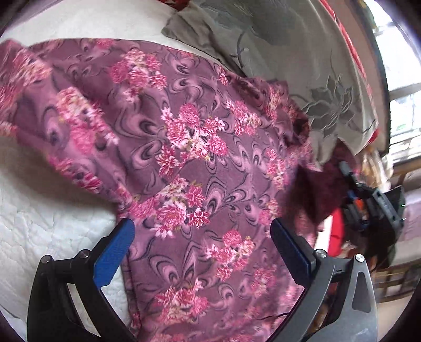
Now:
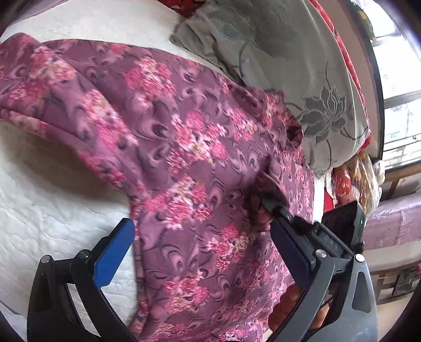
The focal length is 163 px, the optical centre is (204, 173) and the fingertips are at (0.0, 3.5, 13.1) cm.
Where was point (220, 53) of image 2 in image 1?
[217, 43]
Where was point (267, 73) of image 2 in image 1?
[269, 62]
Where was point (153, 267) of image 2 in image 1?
[141, 279]
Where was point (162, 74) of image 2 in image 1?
[150, 66]
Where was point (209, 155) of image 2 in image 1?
[206, 152]
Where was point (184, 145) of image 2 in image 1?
[176, 142]
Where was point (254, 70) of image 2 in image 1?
[254, 60]
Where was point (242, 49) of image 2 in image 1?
[240, 37]
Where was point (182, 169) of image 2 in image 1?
[174, 169]
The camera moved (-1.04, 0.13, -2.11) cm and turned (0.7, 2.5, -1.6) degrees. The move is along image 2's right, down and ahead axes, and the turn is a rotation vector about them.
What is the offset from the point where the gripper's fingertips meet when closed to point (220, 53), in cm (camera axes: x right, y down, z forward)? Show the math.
Same point in image 1: (217, 43)
Lens distortion: too large to triangulate
Depth ≈ 20.6 cm
Right of the camera ≈ 2.6 cm
Down from the camera ≈ -19.0 cm
Offset = (right, down, depth) - fingertips = (2.6, -19.0, 20.6) - (0.0, 3.5, 13.1) = (2.6, -22.5, 7.5) cm
Is that point where the fingertips would close? no
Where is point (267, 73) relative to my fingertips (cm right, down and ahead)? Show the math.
Same point in image 1: (269, 62)
Lens distortion: too large to triangulate
Depth ≈ 23.2 cm
Right of the camera ≈ 11.2 cm
Down from the camera ≈ -17.5 cm
Offset = (right, down, depth) - fingertips = (11.2, -17.5, 23.2) - (0.0, 3.5, 13.1) = (11.2, -21.0, 10.1) cm
Is that point where the fingertips would close? no
